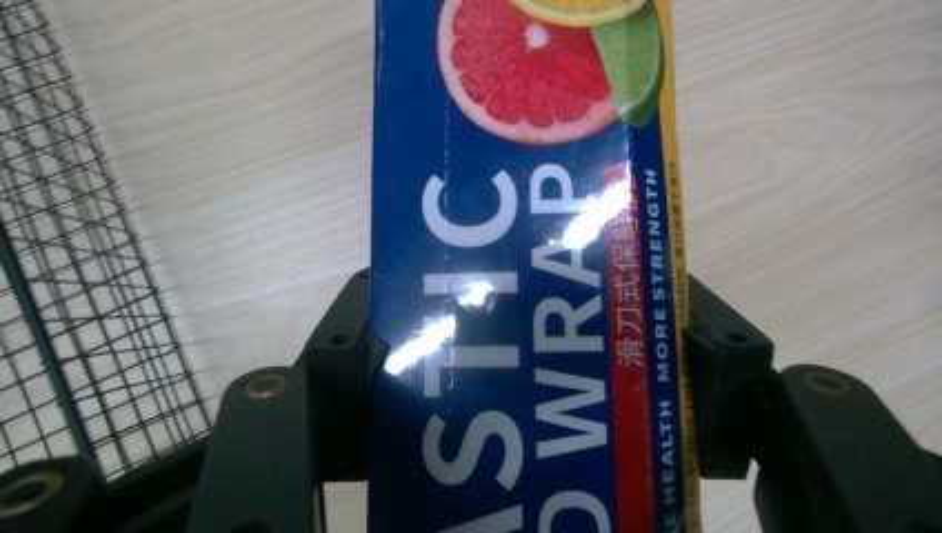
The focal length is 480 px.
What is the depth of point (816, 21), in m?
0.258
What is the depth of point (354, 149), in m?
0.227
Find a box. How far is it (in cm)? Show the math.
Location: (532, 438)
Edge pixels: (374, 266), (683, 266)
Apparent size = 683 - 374 = 309 px
Actual size ≈ 5.0 cm
Depth = focal length · actual size / apparent size = 480 · 5.0 / 309 = 7.8 cm
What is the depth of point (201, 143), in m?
0.220
